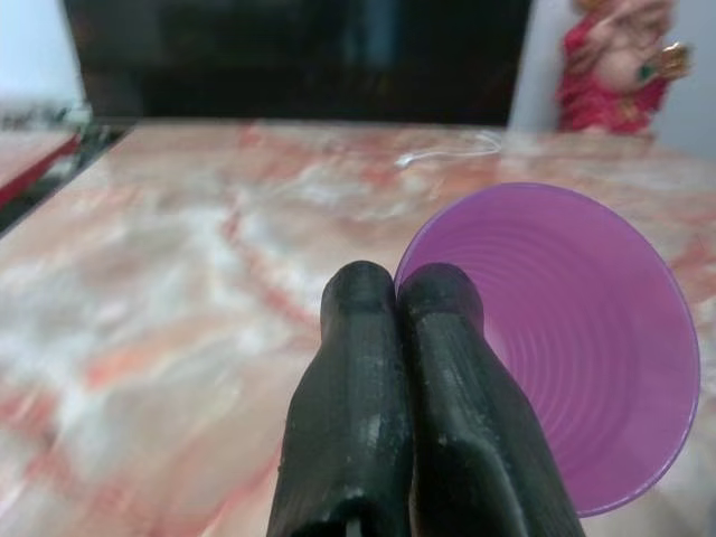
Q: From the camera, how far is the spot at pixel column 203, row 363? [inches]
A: Approximately 10.5 inches
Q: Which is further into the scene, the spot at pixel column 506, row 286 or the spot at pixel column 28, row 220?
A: The spot at pixel column 28, row 220
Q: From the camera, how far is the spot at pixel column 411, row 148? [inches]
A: Approximately 26.2 inches
